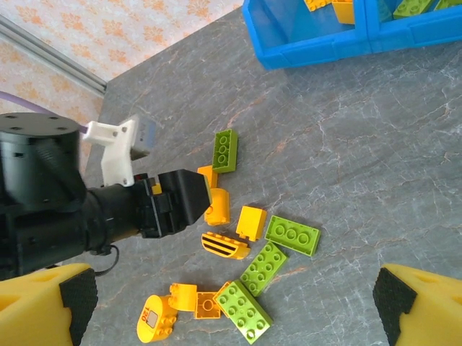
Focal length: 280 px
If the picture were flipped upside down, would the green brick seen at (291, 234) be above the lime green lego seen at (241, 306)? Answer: no
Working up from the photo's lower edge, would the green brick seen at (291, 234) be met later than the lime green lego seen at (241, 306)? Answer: yes
